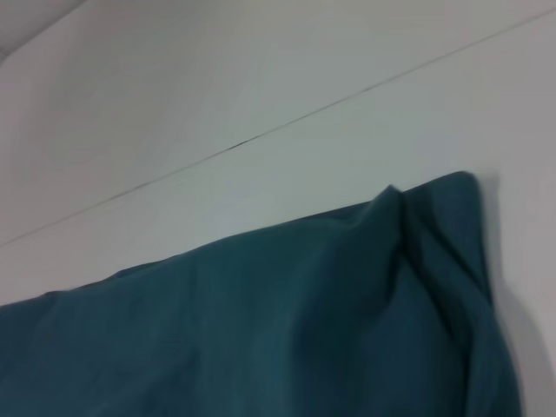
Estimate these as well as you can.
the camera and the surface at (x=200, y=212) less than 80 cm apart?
Yes.
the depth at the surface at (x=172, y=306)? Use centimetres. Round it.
Maybe 34 cm.
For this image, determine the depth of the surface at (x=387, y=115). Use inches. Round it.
14 in or so.
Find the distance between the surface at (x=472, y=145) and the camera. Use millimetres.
I'd say 292 mm.
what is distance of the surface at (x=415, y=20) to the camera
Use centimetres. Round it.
Roughly 39 cm.
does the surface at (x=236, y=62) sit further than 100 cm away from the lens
No.
